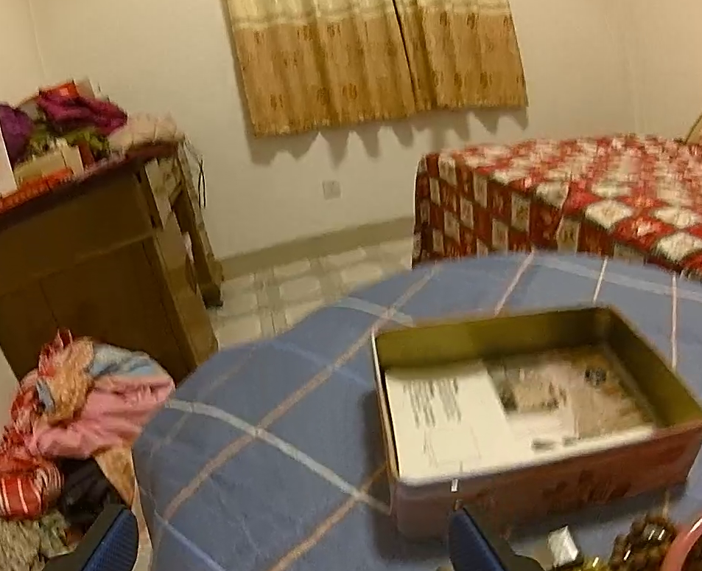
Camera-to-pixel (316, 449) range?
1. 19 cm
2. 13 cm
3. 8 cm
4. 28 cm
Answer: 4. 28 cm
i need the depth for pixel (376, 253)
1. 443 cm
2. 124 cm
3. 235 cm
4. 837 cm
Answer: 3. 235 cm
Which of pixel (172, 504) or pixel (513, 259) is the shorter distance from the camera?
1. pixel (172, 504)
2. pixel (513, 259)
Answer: 1. pixel (172, 504)
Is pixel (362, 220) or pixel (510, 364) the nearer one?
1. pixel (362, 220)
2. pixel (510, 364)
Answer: 2. pixel (510, 364)
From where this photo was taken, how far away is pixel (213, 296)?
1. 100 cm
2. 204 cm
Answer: 2. 204 cm
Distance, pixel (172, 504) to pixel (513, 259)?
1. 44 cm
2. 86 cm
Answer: 1. 44 cm
